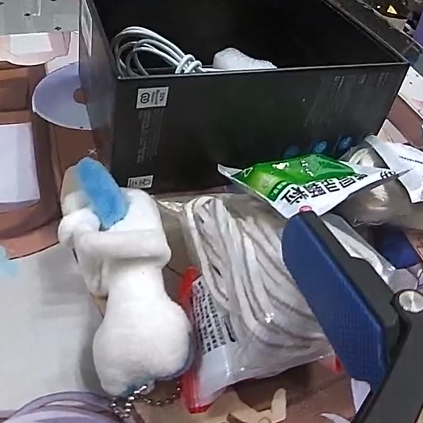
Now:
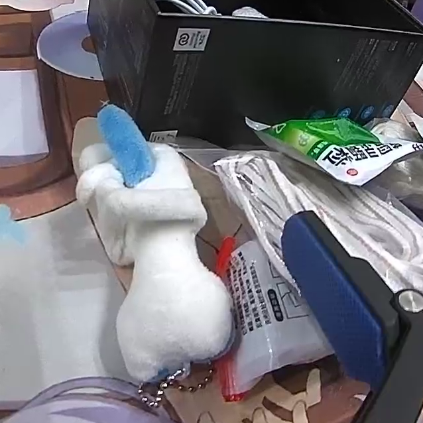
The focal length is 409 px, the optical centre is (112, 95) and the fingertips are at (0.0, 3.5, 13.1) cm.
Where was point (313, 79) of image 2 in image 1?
[281, 121]
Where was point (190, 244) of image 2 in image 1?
[155, 277]
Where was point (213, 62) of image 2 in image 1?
[177, 115]
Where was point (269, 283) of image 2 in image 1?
[227, 310]
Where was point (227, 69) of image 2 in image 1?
[193, 119]
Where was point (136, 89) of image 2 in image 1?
[109, 142]
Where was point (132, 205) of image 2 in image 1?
[98, 246]
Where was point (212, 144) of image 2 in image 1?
[185, 187]
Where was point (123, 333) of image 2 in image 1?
[96, 353]
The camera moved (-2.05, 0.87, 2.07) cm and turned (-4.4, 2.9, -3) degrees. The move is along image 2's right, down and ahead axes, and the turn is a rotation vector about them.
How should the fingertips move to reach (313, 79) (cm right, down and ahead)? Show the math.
In image 1: (281, 121)
Lens distortion: too large to triangulate
Depth: about 17.4 cm
Right of the camera: about 9.4 cm
Down from the camera: about -0.7 cm
Offset = (right, down, depth) - fingertips = (9.4, -0.7, 17.4) - (0.0, 3.5, 13.1) = (9.4, -4.2, 4.3) cm
Would the fingertips close on that exact spot? no
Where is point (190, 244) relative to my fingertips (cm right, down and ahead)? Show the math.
In image 1: (155, 277)
Lens distortion: significant, but it mostly cancels in the depth
Without the rotation = (155, 277) rotated by (4.4, -2.9, 3) degrees = (125, 241)
Shift in x = 125 - 190 = -65 px
Pixels from centre = 125 - 112 = 13 px
Depth = (focal length * move right - pixels from centre * move ahead) / shift = (409 * (-2.05) - 13 * 2.07) / (-65) = (-838.45 - 26.91) / (-65) = -865.36 / (-65) = 13.3 cm
Right of the camera: about 2.7 cm
Down from the camera: about 5.2 cm
Offset = (right, down, depth) - fingertips = (2.7, 5.2, 13.3) - (0.0, 3.5, 13.1) = (2.7, 1.7, 0.2) cm
Would the fingertips close on that exact spot? maybe
